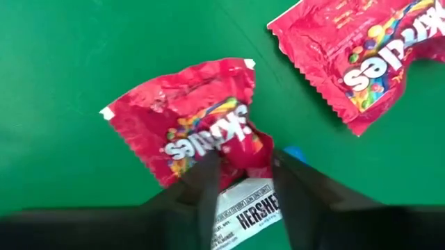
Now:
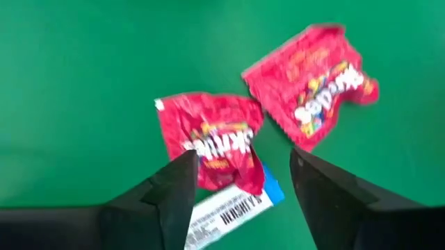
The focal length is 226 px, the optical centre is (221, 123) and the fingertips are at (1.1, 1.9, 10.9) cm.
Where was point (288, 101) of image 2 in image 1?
[334, 60]
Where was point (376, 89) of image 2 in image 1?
out of view
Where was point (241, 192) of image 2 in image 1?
[263, 186]
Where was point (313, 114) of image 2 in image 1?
[372, 77]
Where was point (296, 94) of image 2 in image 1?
[348, 48]
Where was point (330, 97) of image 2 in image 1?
[402, 51]
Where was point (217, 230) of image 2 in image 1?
[233, 236]
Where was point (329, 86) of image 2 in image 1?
[402, 33]
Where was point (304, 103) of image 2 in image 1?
[359, 61]
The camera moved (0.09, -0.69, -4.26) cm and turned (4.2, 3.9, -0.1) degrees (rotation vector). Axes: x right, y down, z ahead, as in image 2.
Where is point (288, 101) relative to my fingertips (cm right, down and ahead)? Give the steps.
Match in image 1: (334, 60)
Lens distortion: small
With the camera's turn undone = (334, 60) rotated by (-4.2, -3.9, 0.1) degrees = (314, 79)
Parallax in x = 314 − 288 = 26 px
Pixels from centre = 314 − 221 = 93 px
Depth = (focal length × move right − pixels from centre × move ahead) / parallax = (226 × 0.09 − 93 × (-4.26)) / 26 = (20.34 − (-396.18)) / 26 = 416.52 / 26 = 16.0 cm
Right of the camera = (x − centre x) × depth / focal length = (288 − 221) × 16.0 / 226 = 4.7 cm
Down from the camera = (y − centre y) × depth / focal length = (101 − 123) × 16.0 / 226 = -1.6 cm
From the fingertips = (right, down, depth) − fingertips = (4.7, -1.6, 16.0) − (1.1, 1.9, 10.9) = (3.6, -3.5, 5.1) cm
Between the fingers? no
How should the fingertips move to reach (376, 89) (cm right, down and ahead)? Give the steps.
Match in image 1: out of view, so can't triangulate
Estimated depth ≈ 15.8 cm
Right of the camera ≈ 11.0 cm
Down from the camera ≈ -2.4 cm
From the fingertips = (right, down, depth) − fingertips = (11.0, -2.4, 15.8) − (1.1, 1.9, 10.9) = (9.9, -4.3, 4.9) cm
Between the fingers? no
